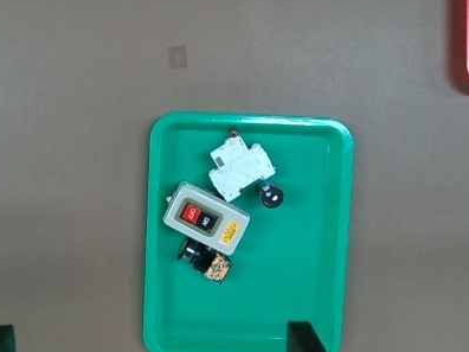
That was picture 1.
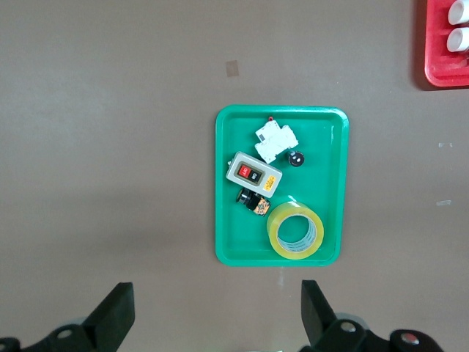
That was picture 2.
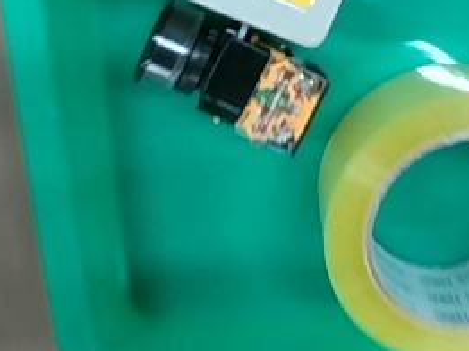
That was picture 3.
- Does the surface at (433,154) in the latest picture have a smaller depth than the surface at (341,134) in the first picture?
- yes
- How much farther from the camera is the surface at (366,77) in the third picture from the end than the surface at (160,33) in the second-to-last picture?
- 85 millimetres
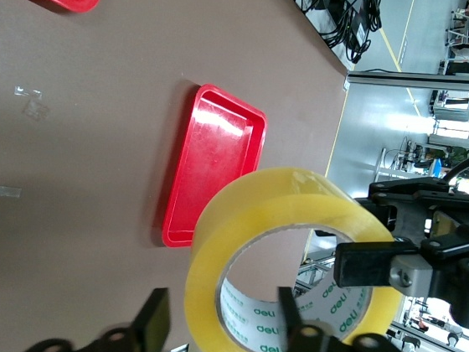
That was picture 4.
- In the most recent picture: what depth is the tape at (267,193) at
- about 192 millimetres
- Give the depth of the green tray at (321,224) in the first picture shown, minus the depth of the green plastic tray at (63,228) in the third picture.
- 366 millimetres
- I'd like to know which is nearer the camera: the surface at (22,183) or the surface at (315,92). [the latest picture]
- the surface at (22,183)
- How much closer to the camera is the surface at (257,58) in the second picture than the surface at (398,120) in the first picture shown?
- 84 millimetres
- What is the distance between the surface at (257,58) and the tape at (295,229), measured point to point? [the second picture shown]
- about 364 millimetres
